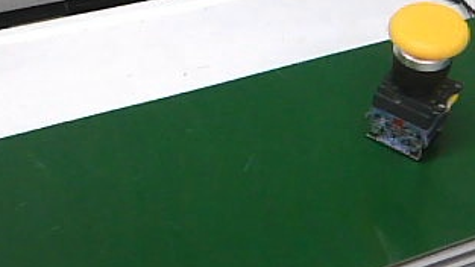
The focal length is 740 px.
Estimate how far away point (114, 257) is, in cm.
35.5
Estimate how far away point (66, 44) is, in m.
0.559
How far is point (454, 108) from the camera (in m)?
0.420
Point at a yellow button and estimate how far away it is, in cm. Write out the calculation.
Position in the image: (428, 31)
Opposite edges: (389, 31), (468, 31)
Apparent size = 468 - 389 = 79 px
True size ~ 3.6 cm
Depth = focal length * true size / apparent size = 740 * 3.6 / 79 = 33.7 cm
